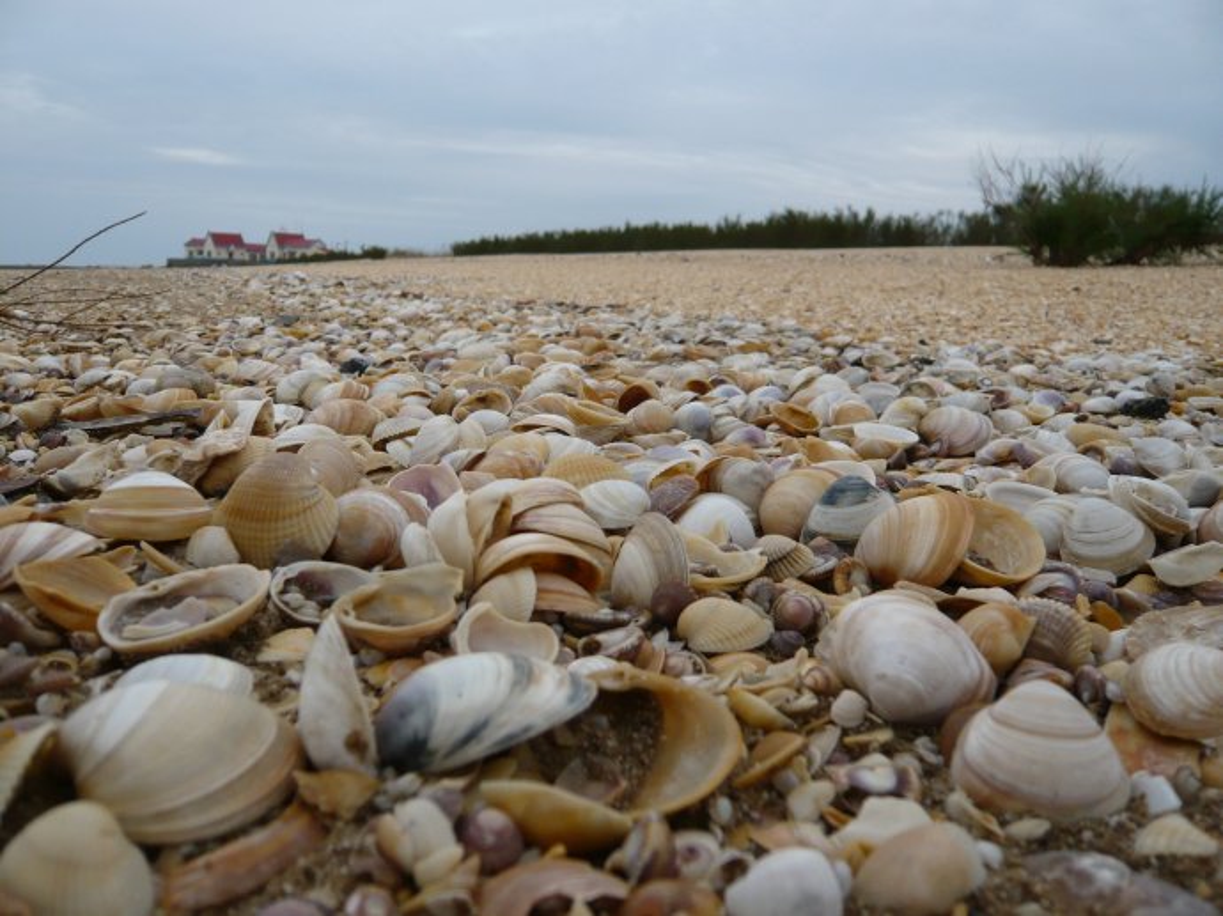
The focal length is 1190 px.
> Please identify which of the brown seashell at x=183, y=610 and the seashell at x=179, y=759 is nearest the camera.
seashell
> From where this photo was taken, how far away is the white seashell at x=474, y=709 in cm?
21.5
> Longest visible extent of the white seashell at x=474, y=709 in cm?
4.0
